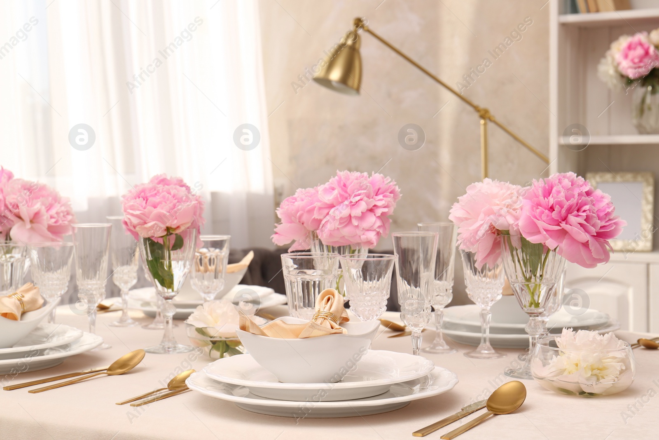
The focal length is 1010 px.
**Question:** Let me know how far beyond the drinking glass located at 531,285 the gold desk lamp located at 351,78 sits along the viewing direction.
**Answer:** around 1.20 m

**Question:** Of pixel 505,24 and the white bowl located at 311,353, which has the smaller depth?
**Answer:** the white bowl located at 311,353

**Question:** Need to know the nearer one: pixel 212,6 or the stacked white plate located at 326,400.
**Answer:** the stacked white plate located at 326,400

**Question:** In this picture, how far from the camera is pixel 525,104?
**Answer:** around 3.07 m

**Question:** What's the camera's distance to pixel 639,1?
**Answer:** around 2.76 m

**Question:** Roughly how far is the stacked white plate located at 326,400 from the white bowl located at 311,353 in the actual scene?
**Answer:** around 0.05 m

